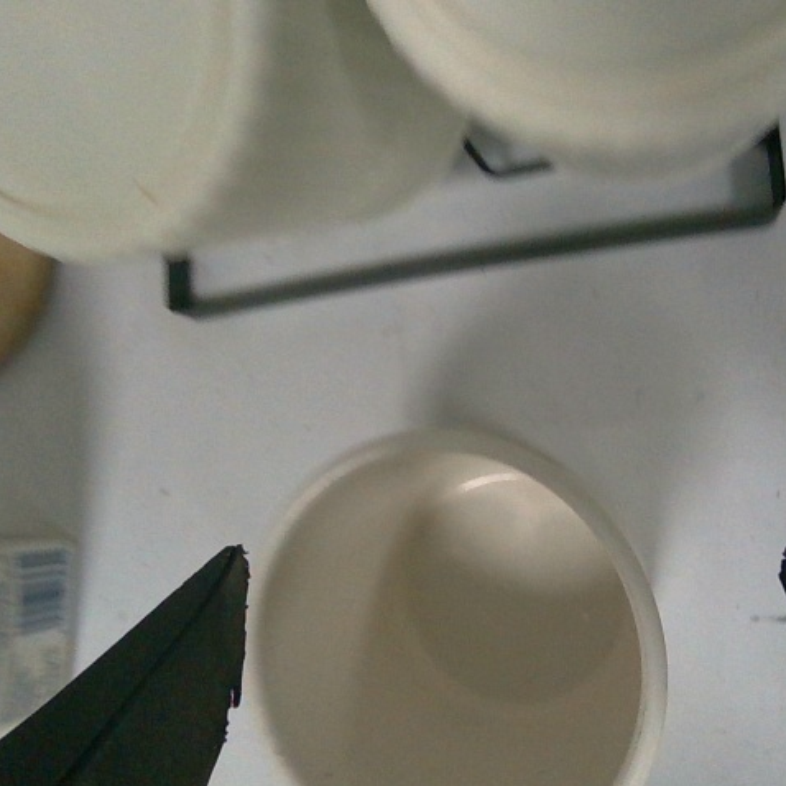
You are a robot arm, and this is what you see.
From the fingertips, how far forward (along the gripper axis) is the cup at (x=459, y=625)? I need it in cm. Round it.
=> 7cm.
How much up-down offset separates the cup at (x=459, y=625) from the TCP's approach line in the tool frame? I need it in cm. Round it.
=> 10cm down.
